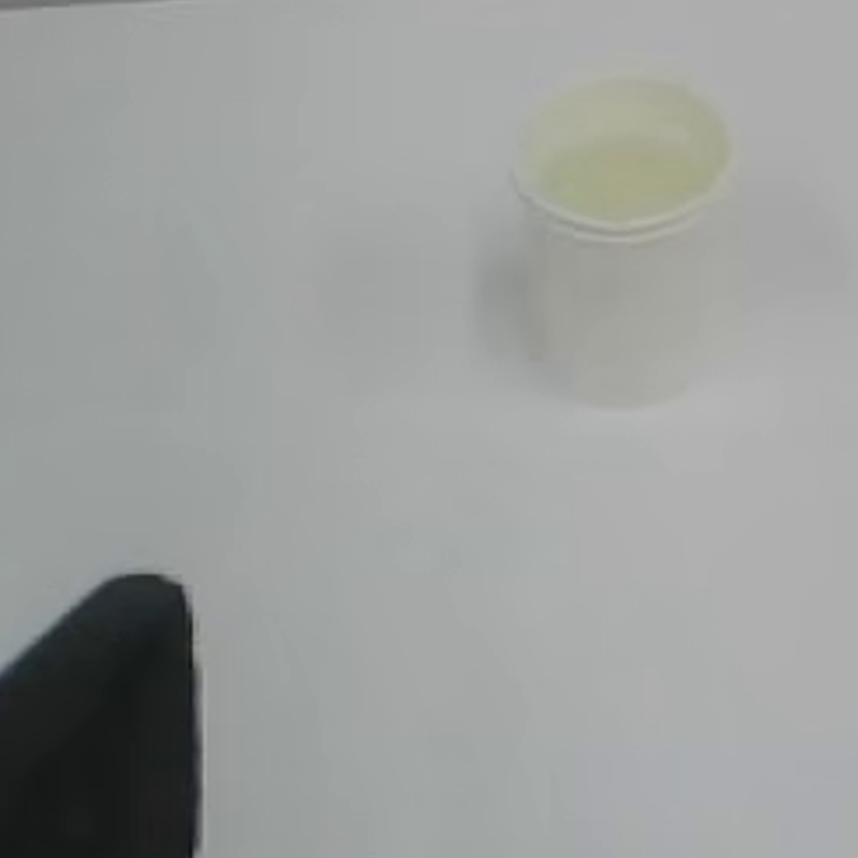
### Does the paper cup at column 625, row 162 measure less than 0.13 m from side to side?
Yes

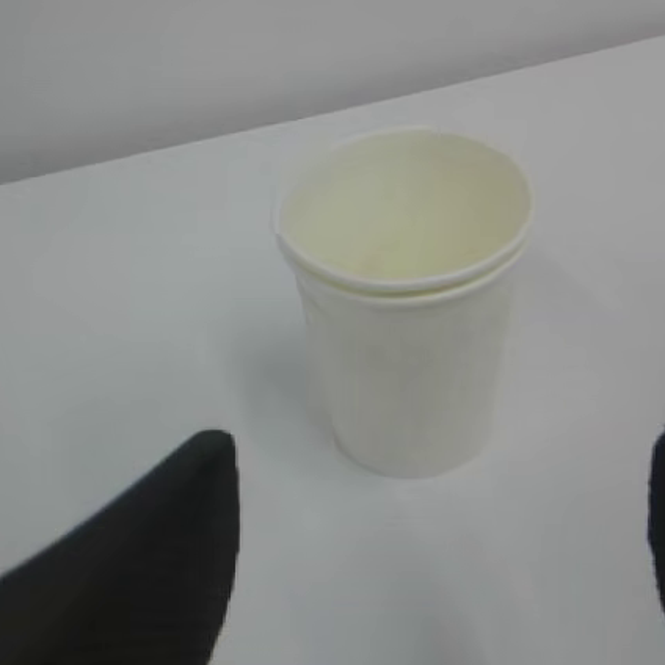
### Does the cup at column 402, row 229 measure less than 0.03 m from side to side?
No

